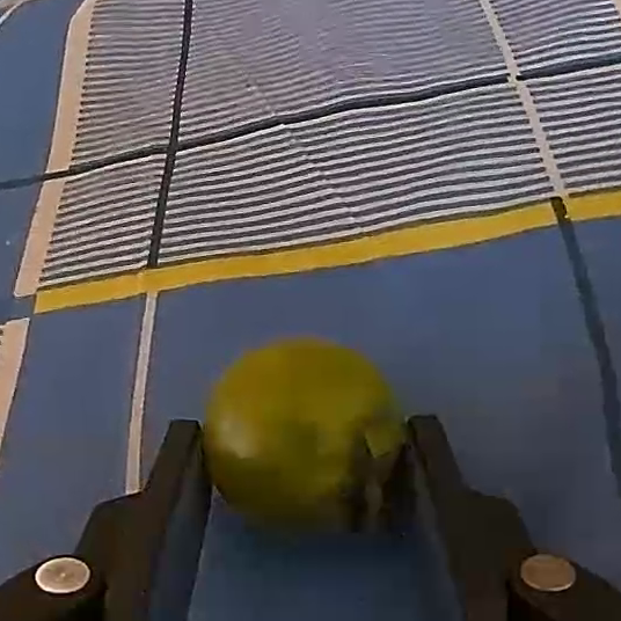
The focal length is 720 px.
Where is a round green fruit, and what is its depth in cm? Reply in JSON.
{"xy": [301, 433], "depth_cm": 10.5}
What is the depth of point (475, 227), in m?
0.152
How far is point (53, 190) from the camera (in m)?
0.196
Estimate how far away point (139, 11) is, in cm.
23.4
